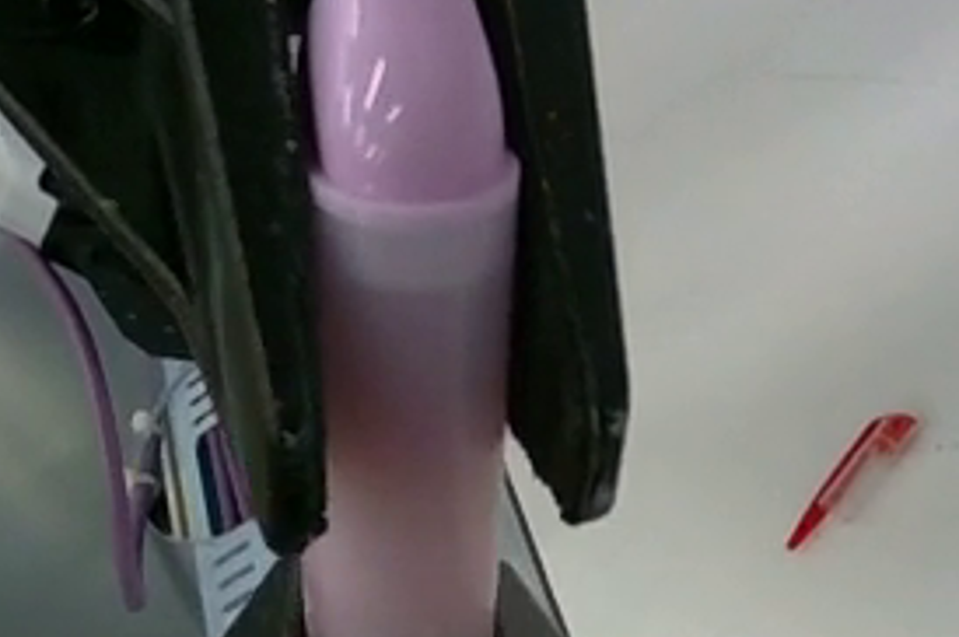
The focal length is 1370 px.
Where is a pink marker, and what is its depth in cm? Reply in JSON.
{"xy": [414, 183], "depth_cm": 8.4}
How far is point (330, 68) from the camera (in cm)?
8.4
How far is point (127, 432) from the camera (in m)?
0.601
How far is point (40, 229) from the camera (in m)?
0.432
